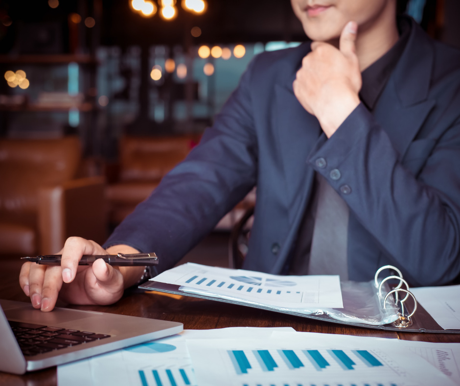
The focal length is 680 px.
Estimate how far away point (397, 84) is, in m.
1.06
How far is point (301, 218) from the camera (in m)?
1.05
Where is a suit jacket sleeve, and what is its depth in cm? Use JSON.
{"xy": [198, 186], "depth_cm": 106.4}
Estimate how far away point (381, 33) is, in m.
1.10
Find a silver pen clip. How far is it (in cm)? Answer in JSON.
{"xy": [137, 256], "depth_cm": 73.0}
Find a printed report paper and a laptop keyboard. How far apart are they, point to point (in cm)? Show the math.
Printed report paper: pixel (258, 287), depth ~ 76.8 cm
Laptop keyboard: pixel (49, 338), depth ~ 63.4 cm
Difference in the image plane ~ 20.3 cm
Depth difference = 76.8 - 63.4 = 13.4 cm
Total distance = sqrt(difference in the image plane**2 + depth difference**2) = sqrt(20.3**2 + 13.4**2) = 24.3 cm
